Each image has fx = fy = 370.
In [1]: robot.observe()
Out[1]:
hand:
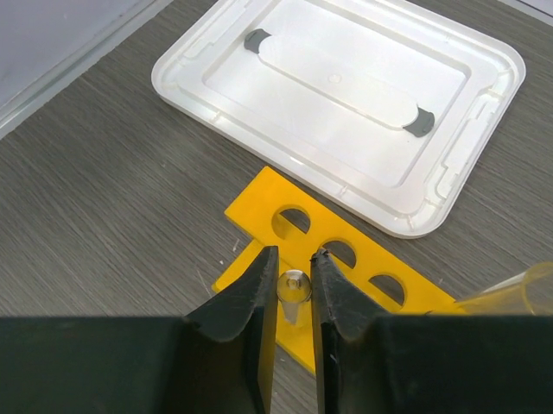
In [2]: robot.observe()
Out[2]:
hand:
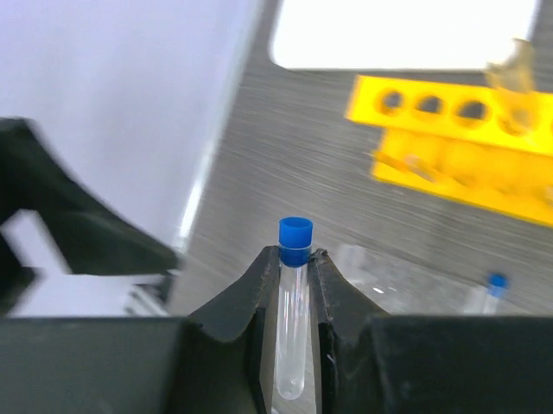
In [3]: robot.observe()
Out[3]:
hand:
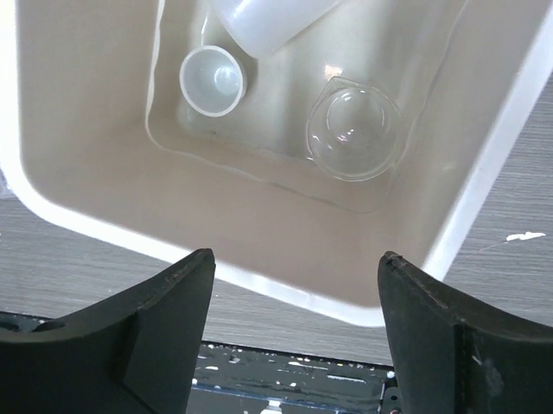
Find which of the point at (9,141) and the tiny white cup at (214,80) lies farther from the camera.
tiny white cup at (214,80)
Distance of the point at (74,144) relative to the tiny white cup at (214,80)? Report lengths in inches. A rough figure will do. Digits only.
4
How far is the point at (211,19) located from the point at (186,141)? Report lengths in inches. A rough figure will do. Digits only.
4
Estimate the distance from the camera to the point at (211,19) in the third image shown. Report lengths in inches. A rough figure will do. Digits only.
11
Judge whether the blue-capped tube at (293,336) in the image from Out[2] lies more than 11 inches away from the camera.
No
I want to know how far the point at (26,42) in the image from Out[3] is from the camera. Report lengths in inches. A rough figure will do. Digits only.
7
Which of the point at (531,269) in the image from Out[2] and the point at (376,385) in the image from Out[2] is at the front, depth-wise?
point at (376,385) in the image from Out[2]
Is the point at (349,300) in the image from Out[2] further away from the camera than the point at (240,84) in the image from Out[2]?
No
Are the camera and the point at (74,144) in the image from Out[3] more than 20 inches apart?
No
